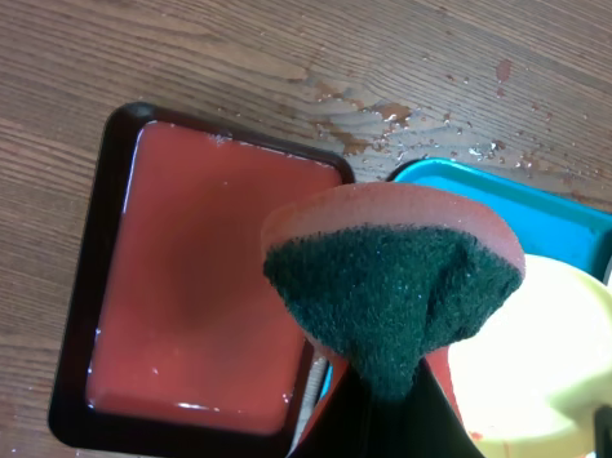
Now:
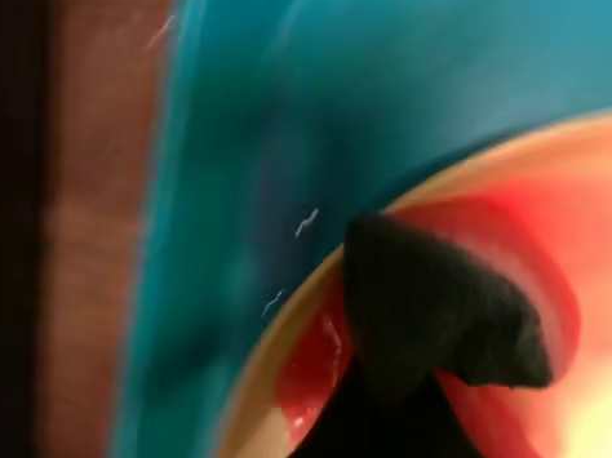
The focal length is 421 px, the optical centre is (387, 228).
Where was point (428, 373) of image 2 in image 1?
on the gripper
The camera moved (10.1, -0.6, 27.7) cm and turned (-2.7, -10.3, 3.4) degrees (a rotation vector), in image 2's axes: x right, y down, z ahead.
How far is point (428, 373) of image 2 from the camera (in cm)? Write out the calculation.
Same point in image 1: it moves with the camera, so can't triangulate
Depth by eye ≈ 8.2 cm
